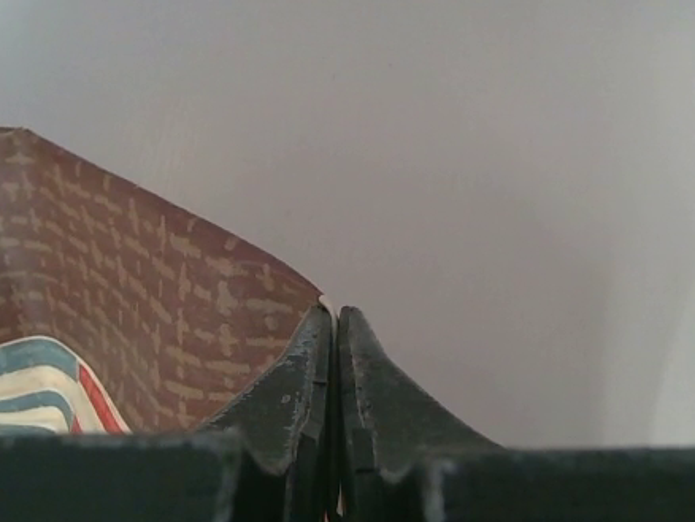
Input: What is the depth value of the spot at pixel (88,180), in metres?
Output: 0.202m.
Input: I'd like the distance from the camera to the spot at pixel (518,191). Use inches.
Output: 14.9in.
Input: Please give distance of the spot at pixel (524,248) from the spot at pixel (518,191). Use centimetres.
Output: 3.5cm.
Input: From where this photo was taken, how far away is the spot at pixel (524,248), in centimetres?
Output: 37.3cm.
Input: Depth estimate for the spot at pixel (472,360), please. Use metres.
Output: 0.371m.
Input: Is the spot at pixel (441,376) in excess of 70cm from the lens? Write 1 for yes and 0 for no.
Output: 0
